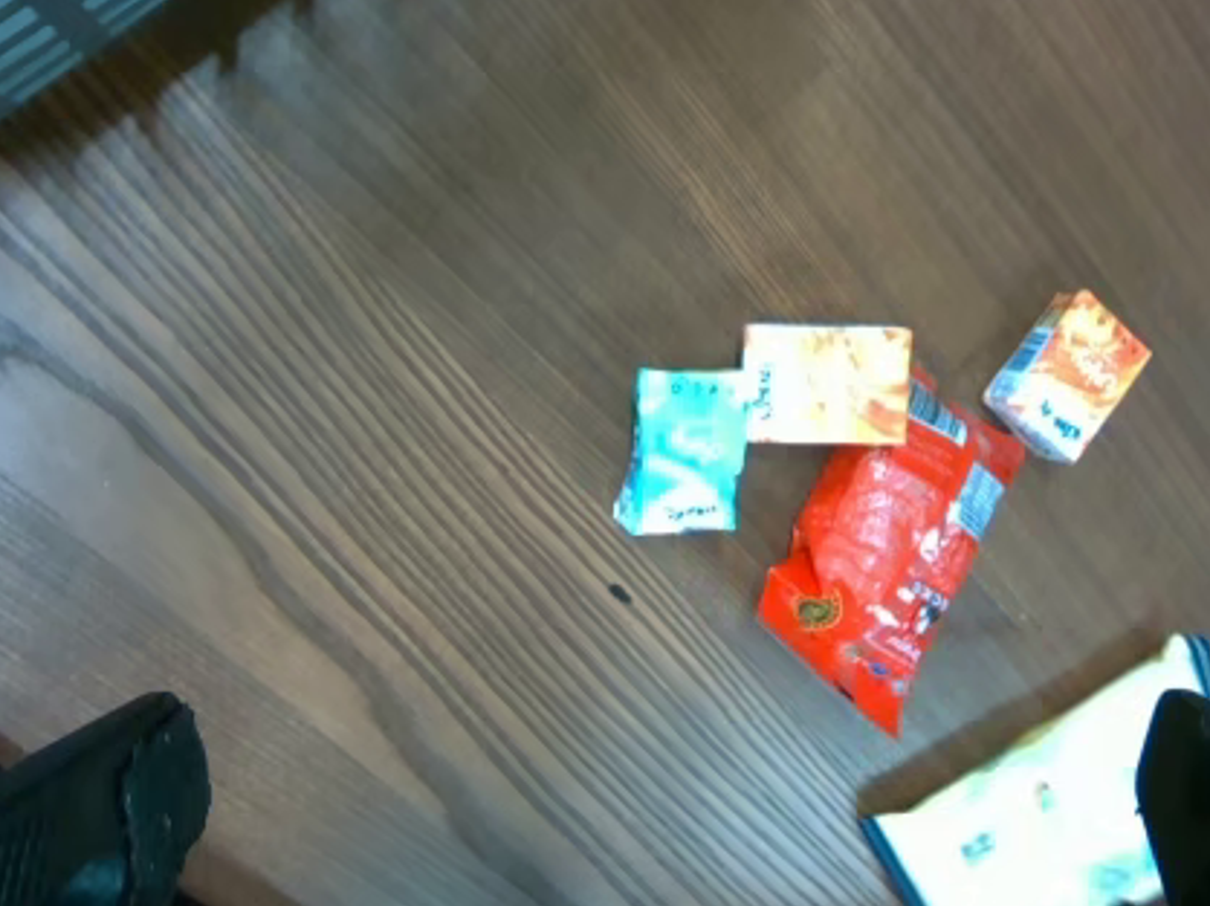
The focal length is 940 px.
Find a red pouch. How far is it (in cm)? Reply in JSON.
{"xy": [866, 580], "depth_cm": 43.1}
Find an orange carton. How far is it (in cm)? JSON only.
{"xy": [1060, 383], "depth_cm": 46.6}
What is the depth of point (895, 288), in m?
0.462
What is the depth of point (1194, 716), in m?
0.086
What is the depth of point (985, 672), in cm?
50.8
